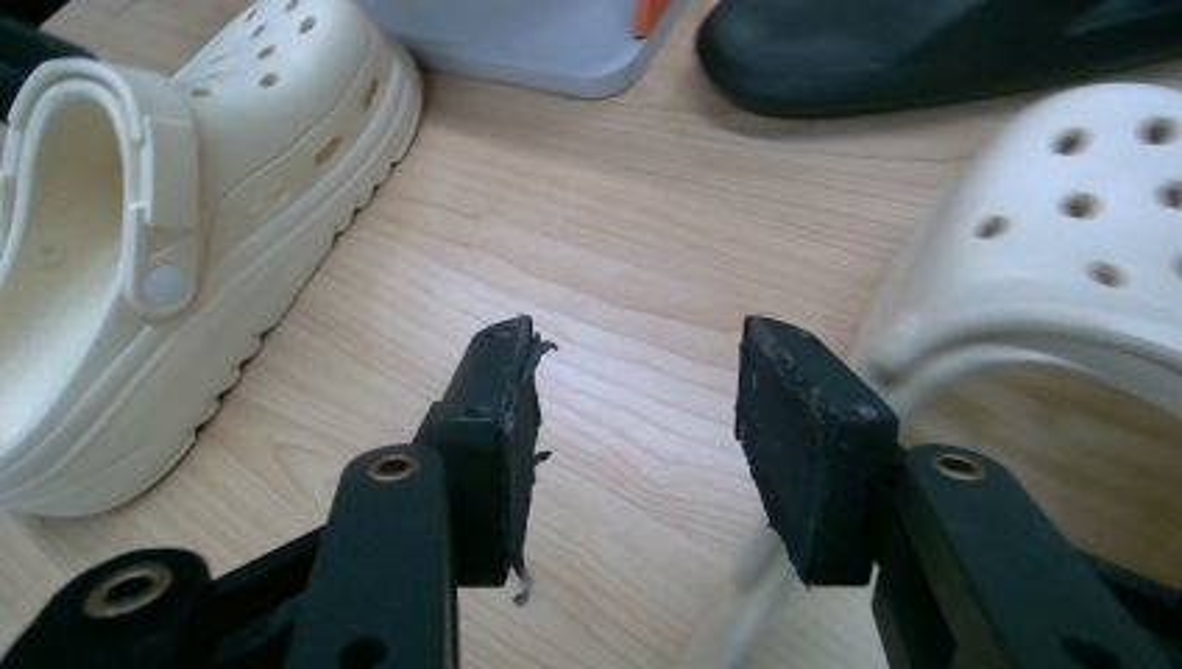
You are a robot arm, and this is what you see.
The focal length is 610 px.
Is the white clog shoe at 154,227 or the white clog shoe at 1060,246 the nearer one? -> white clog shoe at 1060,246
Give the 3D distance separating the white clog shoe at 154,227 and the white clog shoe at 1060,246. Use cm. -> 27.2
